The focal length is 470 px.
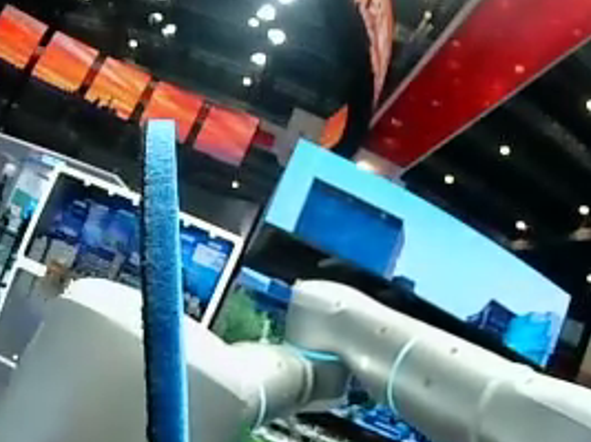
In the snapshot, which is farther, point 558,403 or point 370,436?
point 370,436

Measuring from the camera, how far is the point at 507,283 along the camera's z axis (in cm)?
240.3

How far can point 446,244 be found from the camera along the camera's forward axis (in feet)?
7.857

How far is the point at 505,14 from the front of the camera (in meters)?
3.892

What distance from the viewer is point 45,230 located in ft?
18.824

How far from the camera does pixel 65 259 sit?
5690mm

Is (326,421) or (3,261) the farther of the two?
(3,261)

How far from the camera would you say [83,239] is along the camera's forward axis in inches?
229.63

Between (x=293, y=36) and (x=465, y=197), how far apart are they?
3.475m

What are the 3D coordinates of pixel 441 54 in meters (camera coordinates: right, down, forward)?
(1.639, -1.871, 4.763)

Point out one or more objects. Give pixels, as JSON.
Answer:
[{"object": "insole", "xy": [164, 374]}]

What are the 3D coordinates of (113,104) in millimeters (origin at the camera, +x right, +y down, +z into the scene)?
(-2571, -1822, 6475)

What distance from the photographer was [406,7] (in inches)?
197.99

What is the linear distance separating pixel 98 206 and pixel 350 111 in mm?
3666

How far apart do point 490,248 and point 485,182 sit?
4.810 metres

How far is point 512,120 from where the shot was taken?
555.2cm

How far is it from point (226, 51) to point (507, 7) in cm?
404.1

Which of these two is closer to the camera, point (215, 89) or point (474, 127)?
point (474, 127)
